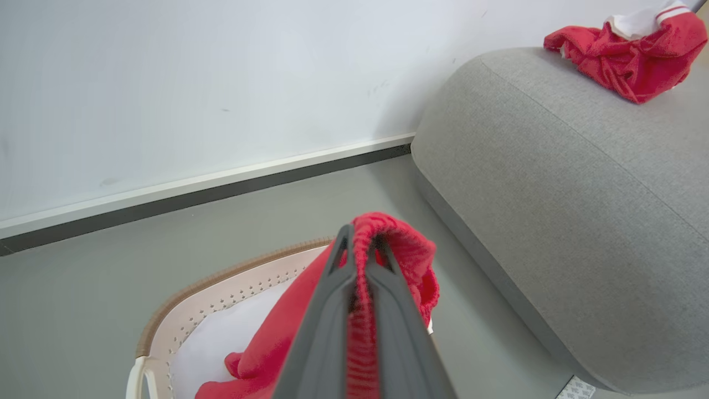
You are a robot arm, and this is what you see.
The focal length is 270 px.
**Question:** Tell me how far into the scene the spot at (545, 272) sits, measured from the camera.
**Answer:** About 15.3 inches

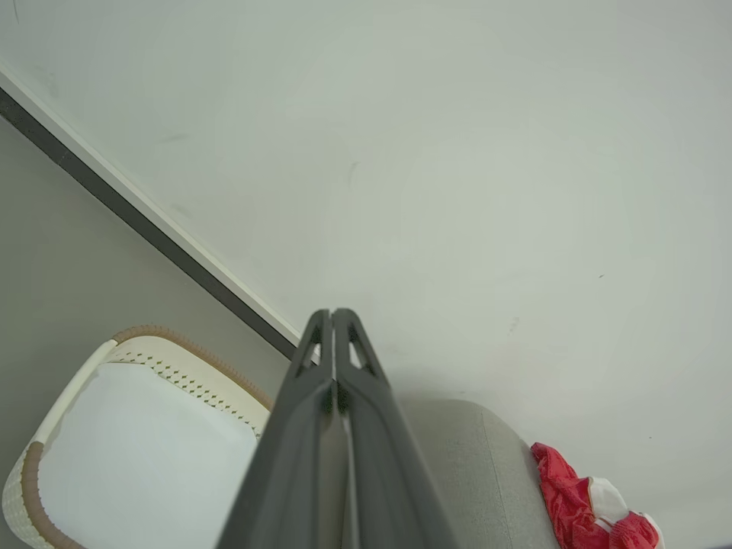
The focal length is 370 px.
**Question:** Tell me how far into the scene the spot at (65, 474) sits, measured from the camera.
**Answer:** About 12.3 inches

